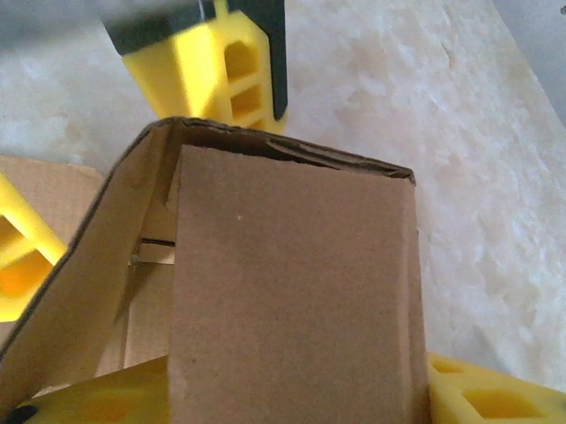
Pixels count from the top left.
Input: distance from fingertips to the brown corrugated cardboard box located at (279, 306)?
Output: Distance from the claw tips to the brown corrugated cardboard box located at (279, 306) is estimated at 1.6 inches.
